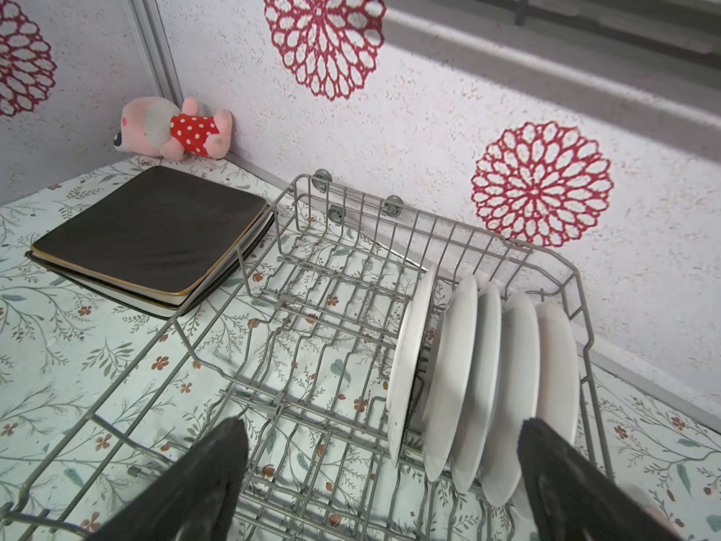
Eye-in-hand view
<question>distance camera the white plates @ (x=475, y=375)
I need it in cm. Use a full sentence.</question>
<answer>Measured from the camera, the white plates @ (x=475, y=375) is 21.8 centimeters away.</answer>
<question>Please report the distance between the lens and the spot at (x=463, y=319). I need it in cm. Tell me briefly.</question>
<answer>The spot at (x=463, y=319) sits 23.6 centimeters from the camera.</answer>
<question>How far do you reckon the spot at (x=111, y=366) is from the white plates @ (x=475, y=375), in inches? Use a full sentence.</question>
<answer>Taking depth into account, the spot at (x=111, y=366) and the white plates @ (x=475, y=375) are 15.5 inches apart.</answer>
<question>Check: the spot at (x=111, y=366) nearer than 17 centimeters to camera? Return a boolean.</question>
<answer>False</answer>
